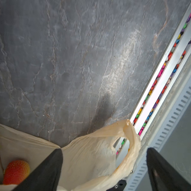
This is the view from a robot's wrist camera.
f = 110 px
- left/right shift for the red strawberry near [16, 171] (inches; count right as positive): -6
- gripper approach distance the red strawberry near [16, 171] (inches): 2
